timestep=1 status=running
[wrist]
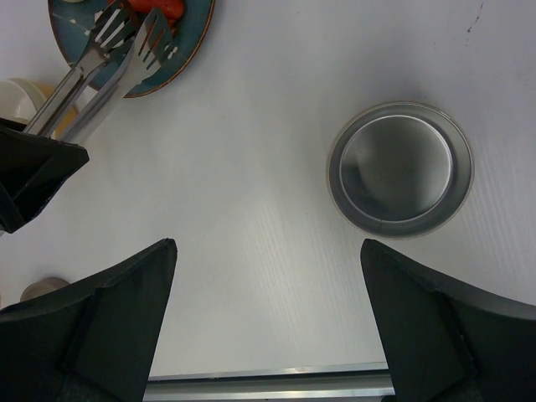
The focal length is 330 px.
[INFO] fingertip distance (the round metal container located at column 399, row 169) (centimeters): 20.3
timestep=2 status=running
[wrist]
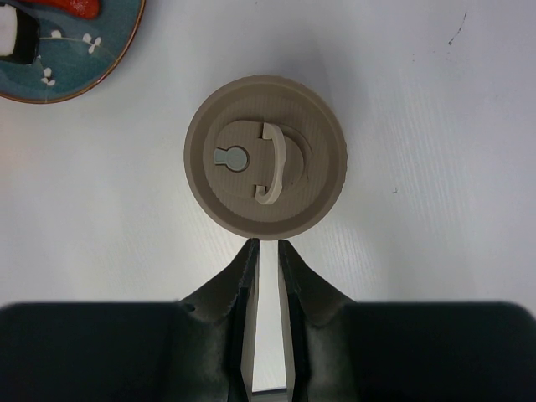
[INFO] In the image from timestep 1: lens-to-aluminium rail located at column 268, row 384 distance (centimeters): 38.8
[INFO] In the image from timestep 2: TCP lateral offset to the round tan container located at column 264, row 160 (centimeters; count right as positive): -0.3
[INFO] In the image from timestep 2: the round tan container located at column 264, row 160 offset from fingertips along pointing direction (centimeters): 8.8
